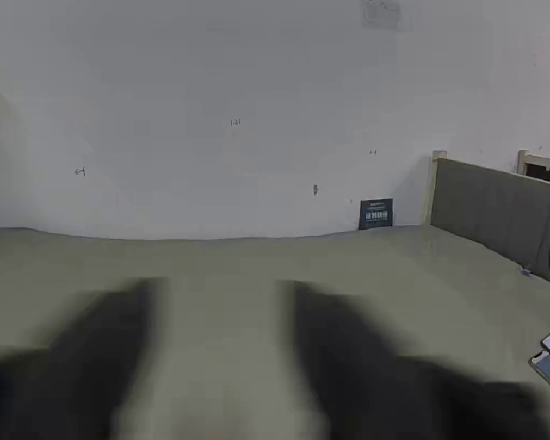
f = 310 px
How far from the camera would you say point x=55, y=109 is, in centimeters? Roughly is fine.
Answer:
Point x=55, y=109 sits about 95 cm away.
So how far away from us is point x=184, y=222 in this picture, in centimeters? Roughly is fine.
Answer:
Close to 121 cm.
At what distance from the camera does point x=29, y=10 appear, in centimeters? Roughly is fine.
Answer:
About 78 cm.
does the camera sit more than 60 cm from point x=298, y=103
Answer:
yes
